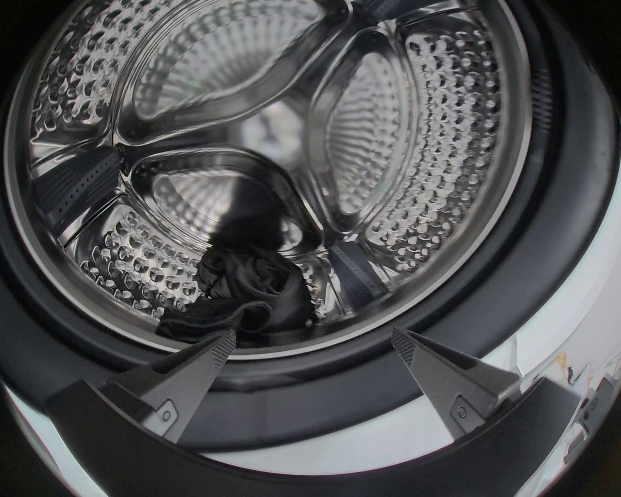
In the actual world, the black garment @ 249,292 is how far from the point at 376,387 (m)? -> 0.162 metres.
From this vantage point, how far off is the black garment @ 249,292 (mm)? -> 189 millimetres.
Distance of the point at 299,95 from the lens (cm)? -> 17.0 centimetres.
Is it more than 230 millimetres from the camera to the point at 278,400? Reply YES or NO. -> NO.
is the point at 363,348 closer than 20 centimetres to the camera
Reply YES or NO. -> YES.
